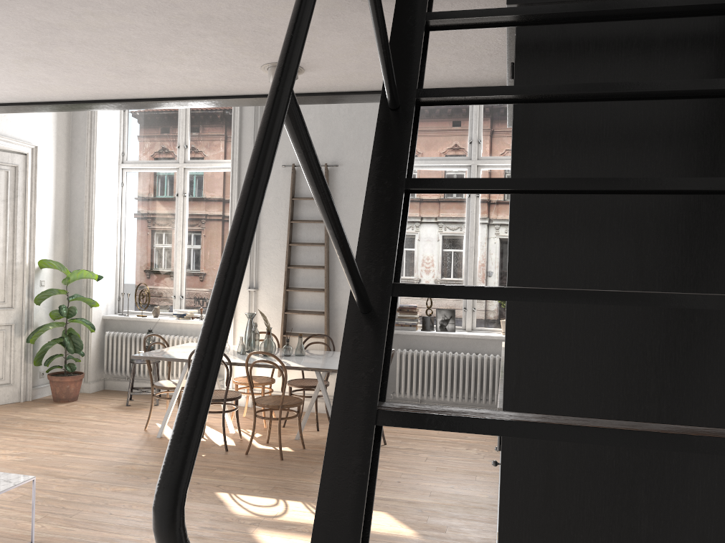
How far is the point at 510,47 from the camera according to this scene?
1.91 metres

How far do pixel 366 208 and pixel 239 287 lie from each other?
715mm

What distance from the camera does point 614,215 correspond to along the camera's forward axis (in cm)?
157

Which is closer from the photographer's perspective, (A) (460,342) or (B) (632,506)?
(B) (632,506)

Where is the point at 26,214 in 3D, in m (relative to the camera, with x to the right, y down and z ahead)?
(-3.79, -0.64, 7.18)

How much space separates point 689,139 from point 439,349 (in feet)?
18.7

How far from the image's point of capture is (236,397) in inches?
224

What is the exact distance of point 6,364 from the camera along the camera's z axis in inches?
279

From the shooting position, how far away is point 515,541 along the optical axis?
1625 millimetres

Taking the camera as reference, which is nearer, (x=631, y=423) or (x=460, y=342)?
(x=631, y=423)

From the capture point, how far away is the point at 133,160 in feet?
27.1

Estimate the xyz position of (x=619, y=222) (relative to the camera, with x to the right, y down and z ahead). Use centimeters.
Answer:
(63, -12, 157)

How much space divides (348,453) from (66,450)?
5.18 metres

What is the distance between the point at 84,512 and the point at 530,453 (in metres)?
3.52

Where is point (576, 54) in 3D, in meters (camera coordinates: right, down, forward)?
(0.53, -0.54, 1.59)

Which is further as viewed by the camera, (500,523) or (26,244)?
(26,244)

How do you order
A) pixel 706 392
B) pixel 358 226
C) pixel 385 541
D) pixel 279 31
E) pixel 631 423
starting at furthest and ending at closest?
pixel 358 226
pixel 385 541
pixel 279 31
pixel 706 392
pixel 631 423

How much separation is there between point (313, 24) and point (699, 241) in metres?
1.39

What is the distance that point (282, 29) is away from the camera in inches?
87.1

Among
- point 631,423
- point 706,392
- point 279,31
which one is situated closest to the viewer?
point 631,423

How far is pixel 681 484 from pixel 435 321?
19.1ft

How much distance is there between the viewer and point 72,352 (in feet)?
23.5

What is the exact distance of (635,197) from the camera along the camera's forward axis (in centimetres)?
156
